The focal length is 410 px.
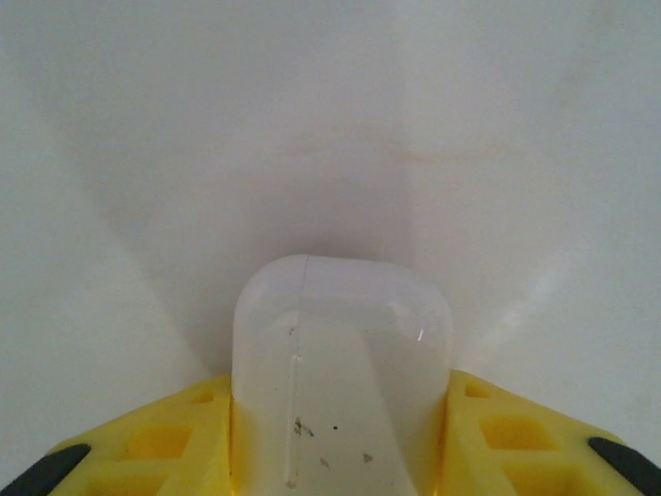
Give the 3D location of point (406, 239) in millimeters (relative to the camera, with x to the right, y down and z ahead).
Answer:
(18, -2, 98)

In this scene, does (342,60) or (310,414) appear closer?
(310,414)

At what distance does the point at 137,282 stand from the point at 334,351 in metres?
0.052

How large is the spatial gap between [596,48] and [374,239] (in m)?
0.071

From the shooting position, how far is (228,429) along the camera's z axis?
0.247 feet

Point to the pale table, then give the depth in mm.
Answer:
(331, 124), 95 mm

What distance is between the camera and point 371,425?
75 mm

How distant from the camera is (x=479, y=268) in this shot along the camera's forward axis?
0.099 meters

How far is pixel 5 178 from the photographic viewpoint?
0.302ft

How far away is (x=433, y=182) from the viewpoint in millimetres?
97

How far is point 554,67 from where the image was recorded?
0.097m

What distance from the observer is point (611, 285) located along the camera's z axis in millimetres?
101

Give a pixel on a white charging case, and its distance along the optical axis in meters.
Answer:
(342, 311), 0.075 meters

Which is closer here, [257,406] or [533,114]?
[257,406]

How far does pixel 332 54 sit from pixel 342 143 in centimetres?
2.1

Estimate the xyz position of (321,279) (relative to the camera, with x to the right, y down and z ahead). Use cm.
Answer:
(-0.2, 0.6, 7.7)

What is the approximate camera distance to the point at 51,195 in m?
0.093

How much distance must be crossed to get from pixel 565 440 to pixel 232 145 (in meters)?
0.086
